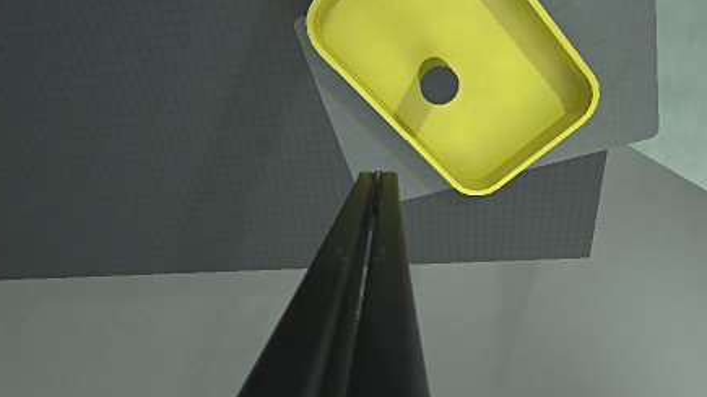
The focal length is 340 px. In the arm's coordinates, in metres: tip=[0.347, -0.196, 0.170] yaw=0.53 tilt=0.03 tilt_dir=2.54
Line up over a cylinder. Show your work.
Cylinder: at (438, 82)
Spot straight below the gripper: (398, 78)
Offset right in the picture ≈ 0.039 m
Offset up in the picture ≈ 0.012 m
Picture right, in the arm's axes = (cos(yaw), sin(yaw)) = (cos(0.53), sin(0.53)) = (0.863, 0.506)
Picture up, in the arm's axes = (-sin(yaw), cos(yaw)) = (-0.506, 0.863)
Move = offset right × picture right + offset up × picture up = 0.039 × (0.863, 0.506) + 0.012 × (-0.506, 0.863) = (0.028, 0.030) m
Target = tip + move = (0.347, -0.196) + (0.028, 0.030) = (0.375, -0.166) m
Distance to move = √(0.028² + 0.030²) = 0.041 m
Lined up already (within 0.02 m)? 0.041 ≥ 0.02, so no
